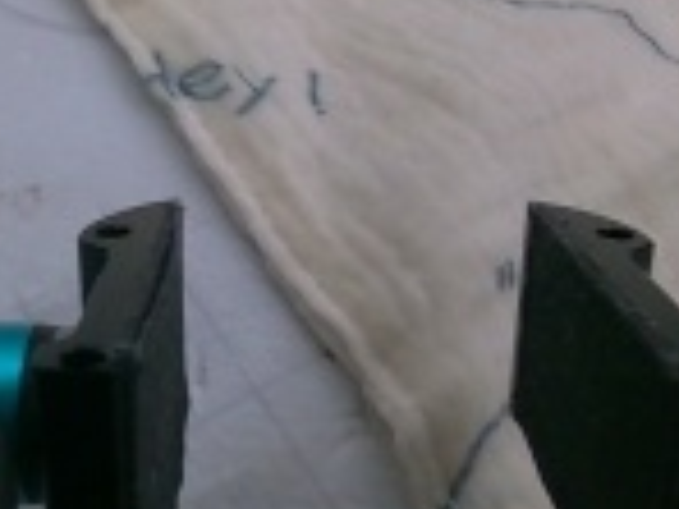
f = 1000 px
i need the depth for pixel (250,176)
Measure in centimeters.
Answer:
Somewhere near 14.2cm.
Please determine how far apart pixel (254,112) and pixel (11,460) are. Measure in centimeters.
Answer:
It's about 8.9cm.
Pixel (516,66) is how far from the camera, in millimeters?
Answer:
Depth: 166mm.
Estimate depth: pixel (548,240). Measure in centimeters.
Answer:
Roughly 9.7cm.
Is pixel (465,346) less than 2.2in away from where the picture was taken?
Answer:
No
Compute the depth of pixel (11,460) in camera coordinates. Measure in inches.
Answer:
I'd say 2.7in.
